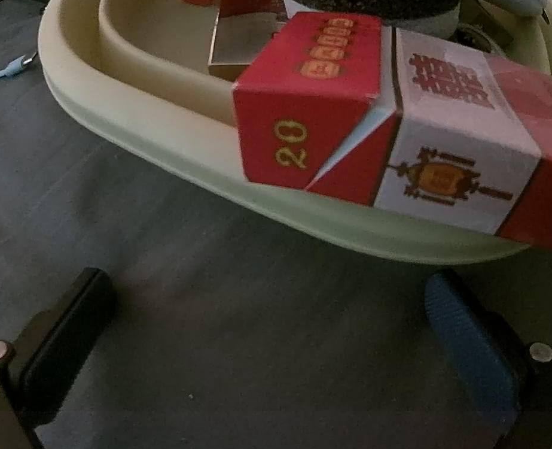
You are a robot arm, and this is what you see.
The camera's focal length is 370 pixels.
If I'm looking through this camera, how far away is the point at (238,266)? 11.3 centimetres
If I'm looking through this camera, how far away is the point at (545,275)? 11.5 centimetres
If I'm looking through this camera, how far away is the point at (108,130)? 9.6 centimetres
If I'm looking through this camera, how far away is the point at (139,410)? 9.1 centimetres
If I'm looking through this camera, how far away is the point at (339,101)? 5.6 centimetres
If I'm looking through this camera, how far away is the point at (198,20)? 16.2 centimetres
